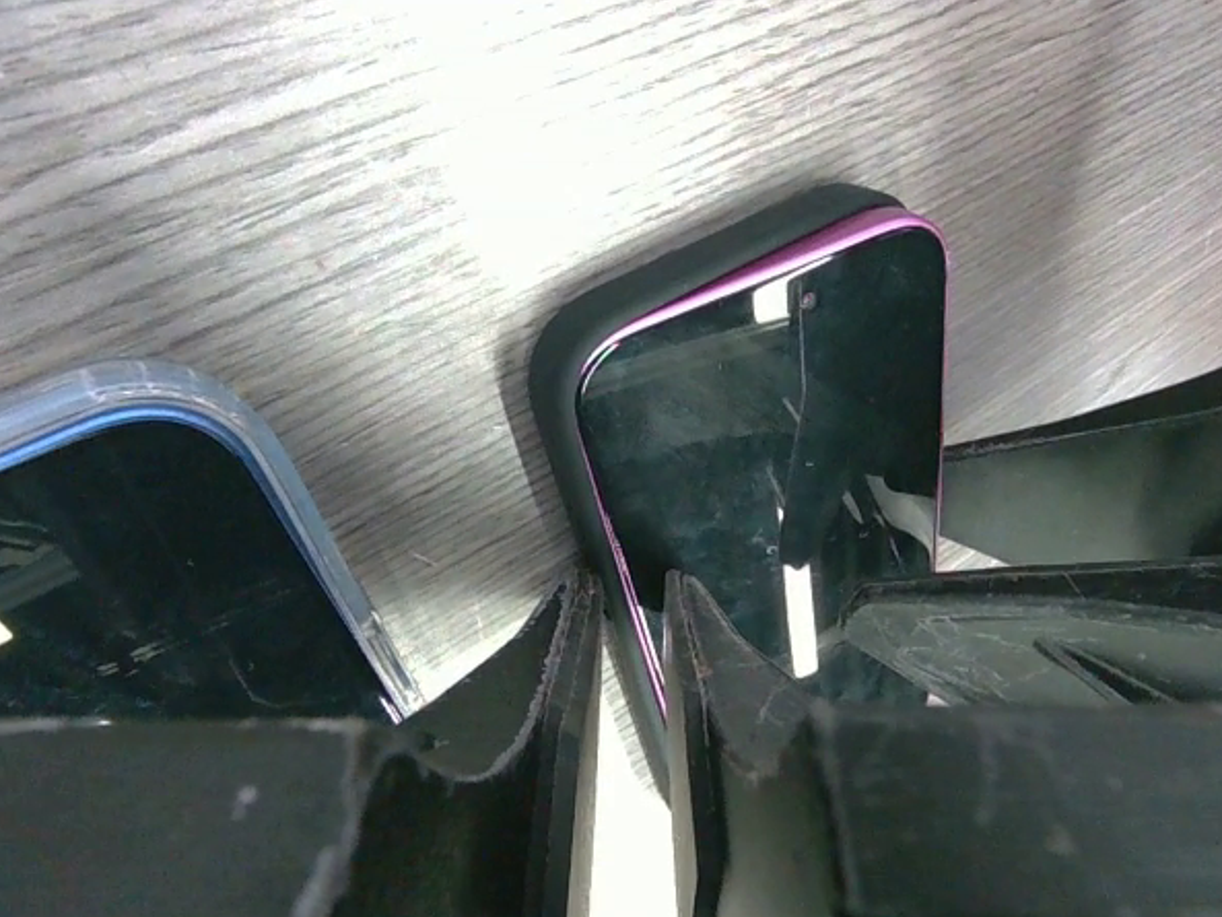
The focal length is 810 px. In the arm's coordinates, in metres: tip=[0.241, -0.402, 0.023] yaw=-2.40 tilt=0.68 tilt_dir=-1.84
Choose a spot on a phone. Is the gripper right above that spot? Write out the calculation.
Phone: pixel (736, 398)
Where the gripper would land: (630, 585)
Offset right in the image ≈ 0.015 m
Offset up in the image ≈ 0.036 m
Image right, in the arm's axes = (cos(yaw), sin(yaw)) = (cos(-2.40), sin(-2.40)) = (-0.737, -0.675)
Image up, in the arm's axes = (-sin(yaw), cos(yaw)) = (0.675, -0.737)
Move = offset right · image right + offset up · image up = 0.015 · (-0.737, -0.675) + 0.036 · (0.675, -0.737) = (0.013, -0.037) m
Target = tip + move = (0.241, -0.402) + (0.013, -0.037) = (0.254, -0.439) m
Distance to move = √(0.013² + (-0.037)²) = 0.039 m
Lined up (within 0.02 m)? 0.039 ≥ 0.02, so no
